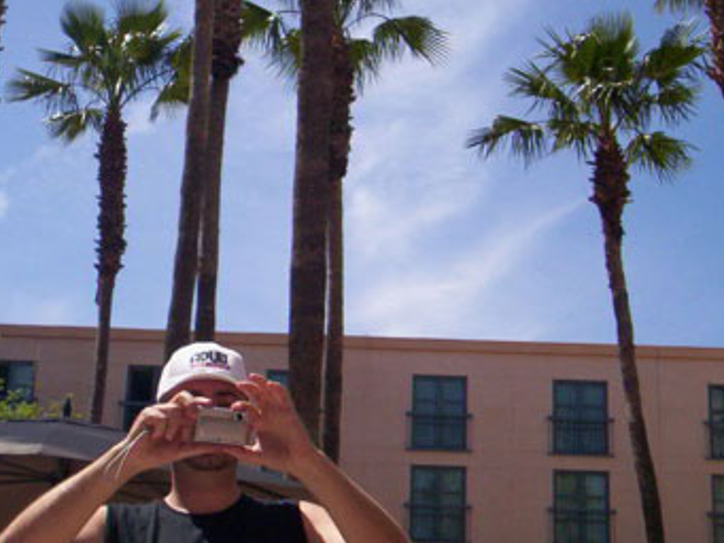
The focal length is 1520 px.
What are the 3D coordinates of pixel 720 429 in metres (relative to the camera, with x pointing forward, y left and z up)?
(40.53, -9.36, -4.11)

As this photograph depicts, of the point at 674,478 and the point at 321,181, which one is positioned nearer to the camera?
the point at 321,181

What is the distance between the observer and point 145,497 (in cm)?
928

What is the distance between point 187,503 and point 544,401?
3883cm

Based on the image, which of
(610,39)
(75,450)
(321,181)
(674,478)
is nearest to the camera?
(75,450)

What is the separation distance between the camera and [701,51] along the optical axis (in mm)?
25469

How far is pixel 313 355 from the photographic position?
11.5m

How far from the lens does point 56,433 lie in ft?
29.4

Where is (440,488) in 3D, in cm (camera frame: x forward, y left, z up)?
(4096, -207, -575)

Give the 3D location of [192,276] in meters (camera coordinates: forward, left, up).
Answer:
(18.09, 2.02, -0.06)

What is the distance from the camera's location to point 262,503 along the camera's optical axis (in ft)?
10.8

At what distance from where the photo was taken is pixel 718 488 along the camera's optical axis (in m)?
40.2

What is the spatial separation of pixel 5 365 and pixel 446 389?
39.6ft

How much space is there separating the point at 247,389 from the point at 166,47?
25.0 metres

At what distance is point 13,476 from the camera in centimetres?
989

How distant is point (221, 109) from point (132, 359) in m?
21.8

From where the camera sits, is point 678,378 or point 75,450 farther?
point 678,378

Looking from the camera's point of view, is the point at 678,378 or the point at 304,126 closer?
the point at 304,126

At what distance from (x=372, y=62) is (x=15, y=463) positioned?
16.7 m

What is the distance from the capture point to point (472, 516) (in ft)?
133

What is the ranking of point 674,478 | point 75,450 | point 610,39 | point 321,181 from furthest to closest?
point 674,478 > point 610,39 > point 321,181 > point 75,450

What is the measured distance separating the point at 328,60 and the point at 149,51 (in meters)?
15.9

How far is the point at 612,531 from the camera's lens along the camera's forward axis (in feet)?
132
